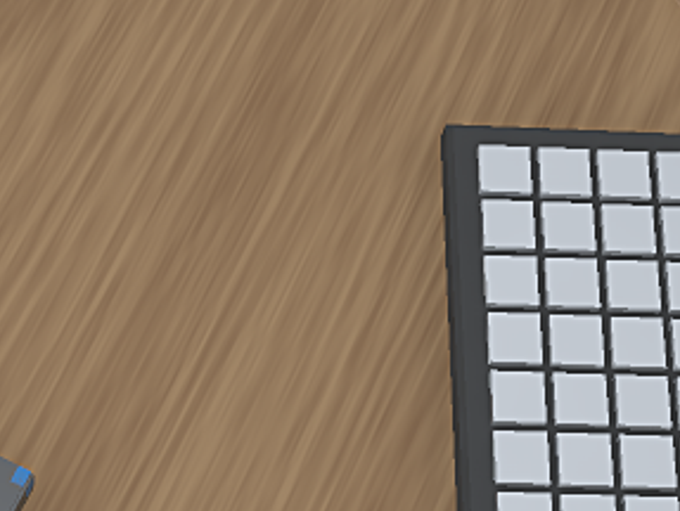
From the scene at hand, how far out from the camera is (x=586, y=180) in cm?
72.5

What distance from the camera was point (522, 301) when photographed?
70.6cm

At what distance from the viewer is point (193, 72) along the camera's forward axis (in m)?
0.742

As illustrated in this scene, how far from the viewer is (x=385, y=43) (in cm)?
75.5
